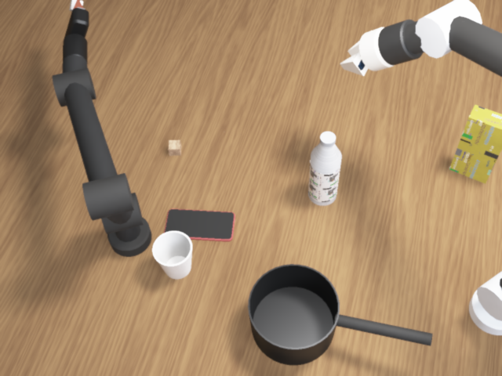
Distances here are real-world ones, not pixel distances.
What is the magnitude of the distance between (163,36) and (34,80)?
35.8 centimetres

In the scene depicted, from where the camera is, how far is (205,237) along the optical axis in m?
1.377

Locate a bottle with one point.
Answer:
(324, 171)

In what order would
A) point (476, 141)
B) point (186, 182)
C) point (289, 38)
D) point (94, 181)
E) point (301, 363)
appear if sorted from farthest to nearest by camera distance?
1. point (289, 38)
2. point (186, 182)
3. point (476, 141)
4. point (301, 363)
5. point (94, 181)

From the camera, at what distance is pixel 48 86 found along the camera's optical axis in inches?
65.13

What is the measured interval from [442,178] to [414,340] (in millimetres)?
460

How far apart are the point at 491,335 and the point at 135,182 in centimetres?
82.3

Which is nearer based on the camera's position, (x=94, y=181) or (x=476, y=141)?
(x=94, y=181)

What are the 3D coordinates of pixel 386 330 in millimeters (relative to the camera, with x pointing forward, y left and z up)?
(1140, -240, -253)

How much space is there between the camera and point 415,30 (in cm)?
111.4

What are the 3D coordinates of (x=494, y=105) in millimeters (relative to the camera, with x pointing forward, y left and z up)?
(1563, -594, 202)

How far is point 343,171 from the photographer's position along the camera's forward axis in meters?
1.469

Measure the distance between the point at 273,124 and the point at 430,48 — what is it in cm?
52.9

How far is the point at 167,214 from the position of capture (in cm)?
141.5

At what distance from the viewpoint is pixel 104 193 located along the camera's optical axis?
3.613ft

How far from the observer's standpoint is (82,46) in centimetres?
141.8

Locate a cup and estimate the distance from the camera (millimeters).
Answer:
[173,253], 1350 millimeters

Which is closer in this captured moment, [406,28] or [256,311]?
[406,28]

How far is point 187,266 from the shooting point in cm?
129.8
